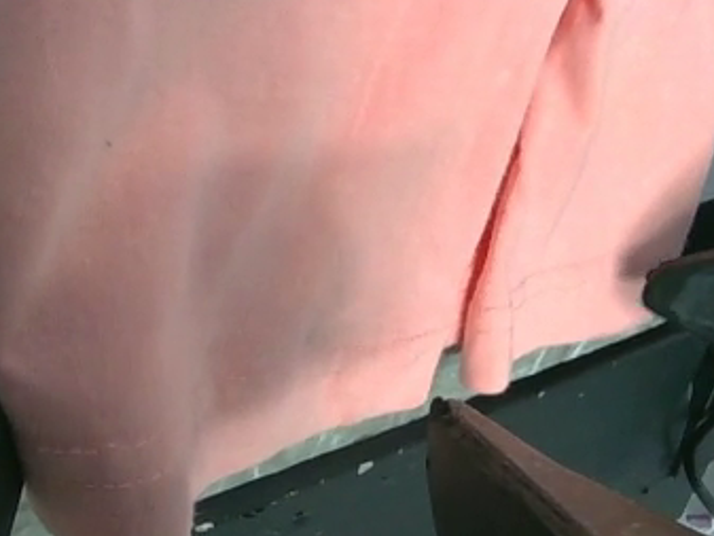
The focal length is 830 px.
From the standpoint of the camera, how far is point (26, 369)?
12.4cm

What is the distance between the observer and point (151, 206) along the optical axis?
13.0cm

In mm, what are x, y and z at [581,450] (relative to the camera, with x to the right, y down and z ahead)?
(83, 68, 318)

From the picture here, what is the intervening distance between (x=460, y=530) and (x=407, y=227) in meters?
0.076

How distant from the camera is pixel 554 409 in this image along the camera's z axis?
0.943ft

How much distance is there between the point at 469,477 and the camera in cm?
12.0

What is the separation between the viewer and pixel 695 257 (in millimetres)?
229

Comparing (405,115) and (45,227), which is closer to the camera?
(45,227)

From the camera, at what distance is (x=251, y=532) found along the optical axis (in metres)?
0.203

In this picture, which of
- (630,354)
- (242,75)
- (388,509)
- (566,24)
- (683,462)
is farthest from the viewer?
(683,462)

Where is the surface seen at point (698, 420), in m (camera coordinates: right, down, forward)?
(0.143, 0.065, 0.367)

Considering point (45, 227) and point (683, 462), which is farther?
point (683, 462)

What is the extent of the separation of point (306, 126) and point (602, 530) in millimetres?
90

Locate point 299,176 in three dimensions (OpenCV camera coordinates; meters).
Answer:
(-0.011, -0.017, 0.156)

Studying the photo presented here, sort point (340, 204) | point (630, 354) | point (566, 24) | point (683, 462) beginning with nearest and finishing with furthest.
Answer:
point (340, 204) < point (566, 24) < point (630, 354) < point (683, 462)

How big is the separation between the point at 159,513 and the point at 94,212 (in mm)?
57

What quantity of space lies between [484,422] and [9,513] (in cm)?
8.2

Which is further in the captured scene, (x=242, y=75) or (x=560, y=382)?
(x=560, y=382)

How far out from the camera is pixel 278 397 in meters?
0.177

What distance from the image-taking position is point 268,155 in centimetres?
14.9

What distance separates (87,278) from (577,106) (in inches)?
4.93

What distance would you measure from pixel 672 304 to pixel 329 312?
10.5cm

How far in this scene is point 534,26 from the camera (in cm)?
17.8
